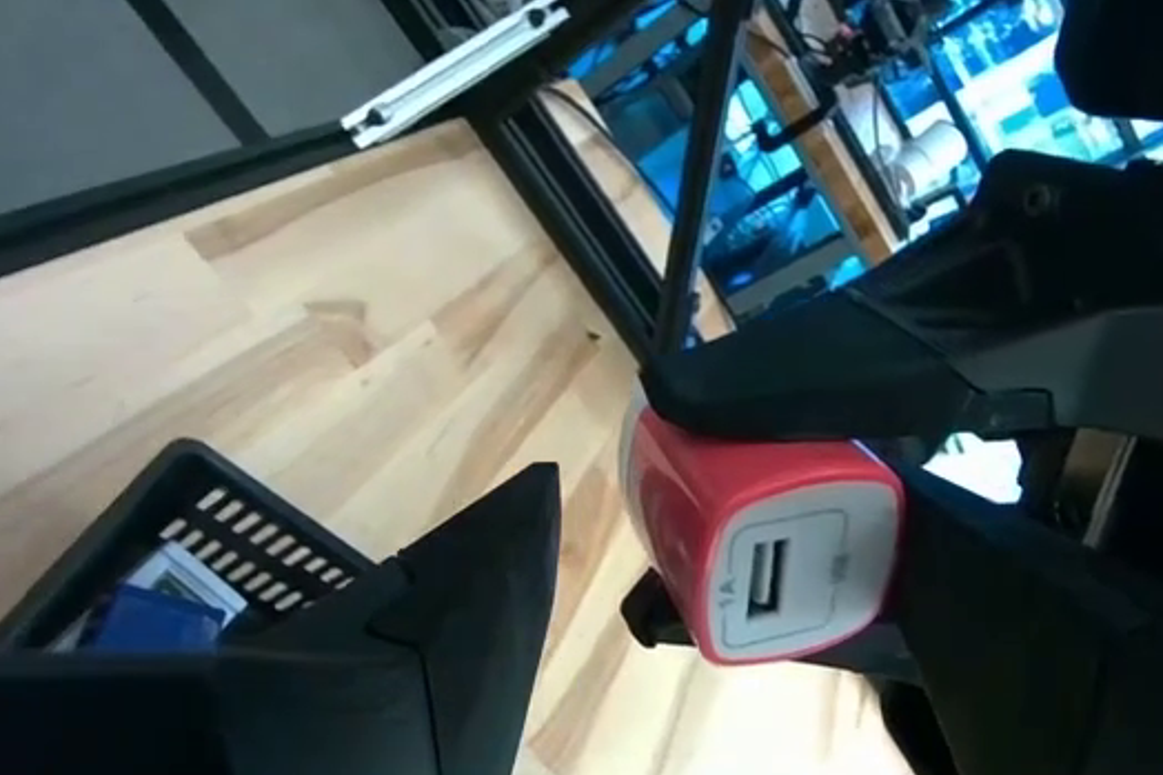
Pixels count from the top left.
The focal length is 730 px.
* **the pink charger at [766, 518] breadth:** 0.036 metres
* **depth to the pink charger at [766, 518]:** 0.086 metres
